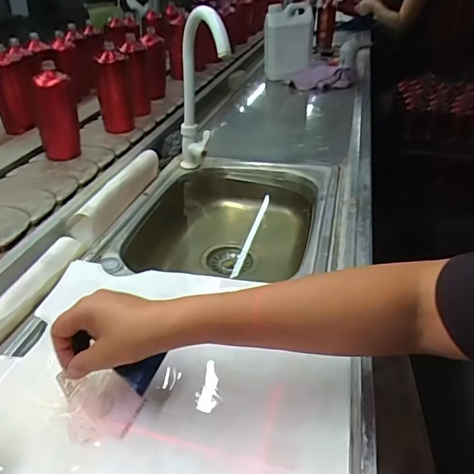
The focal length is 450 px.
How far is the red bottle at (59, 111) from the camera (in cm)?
94.3
